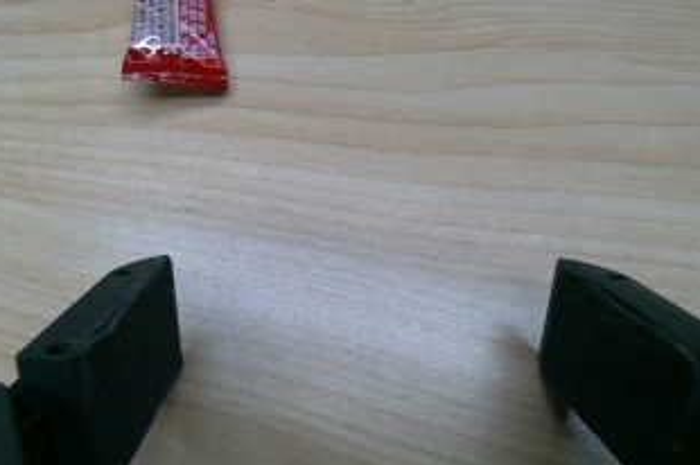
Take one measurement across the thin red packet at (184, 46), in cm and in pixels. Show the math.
Actual size: about 2.3 cm
Edge pixels: (129, 46), (217, 46)
Apparent size = 217 - 129 = 88 px
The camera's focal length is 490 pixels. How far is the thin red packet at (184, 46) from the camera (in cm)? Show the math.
Distance from the camera = focal length * actual size / apparent size = 490 * 2.3 / 88 = 12.8 cm
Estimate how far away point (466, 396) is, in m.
0.10
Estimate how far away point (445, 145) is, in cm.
13.0
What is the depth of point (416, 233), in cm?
11.8
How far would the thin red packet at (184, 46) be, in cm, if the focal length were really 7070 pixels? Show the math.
Distance from the camera = focal length * actual size / apparent size = 7070 * 2.3 / 88 = 184.8 cm
